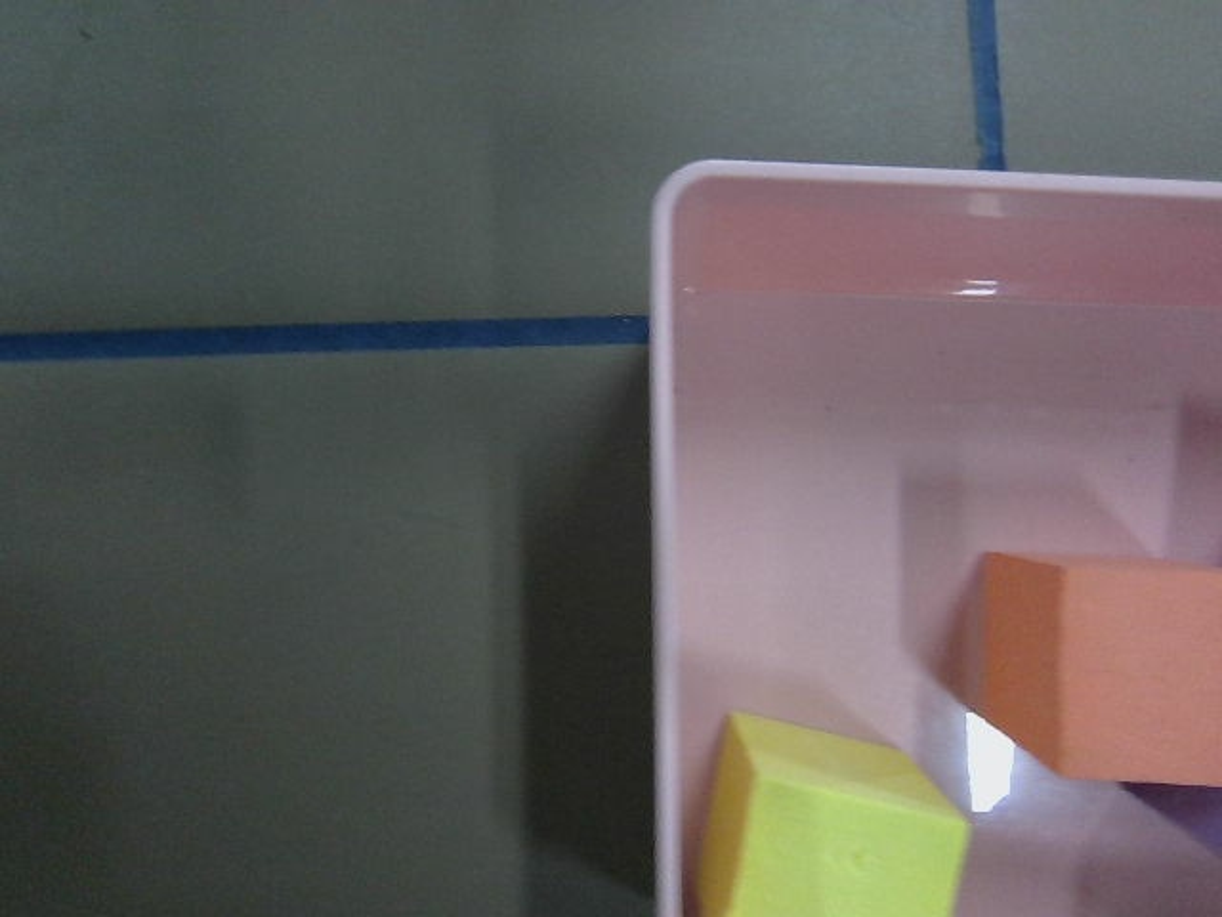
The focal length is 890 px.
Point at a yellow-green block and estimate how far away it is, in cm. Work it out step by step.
Pixel: (829, 826)
Endpoints: (711, 812), (962, 859)
Size in the image = √((962 − 711)² + (859 − 812)²) = 255 px
Physical size ≈ 7.9 cm
Depth = focal length × physical size ÷ size in the image = 890 × 7.9 ÷ 255 = 27.6 cm
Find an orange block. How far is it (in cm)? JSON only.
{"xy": [1100, 644], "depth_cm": 25.6}
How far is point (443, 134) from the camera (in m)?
0.317
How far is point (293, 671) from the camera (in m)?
0.316
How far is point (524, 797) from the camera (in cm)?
31.5
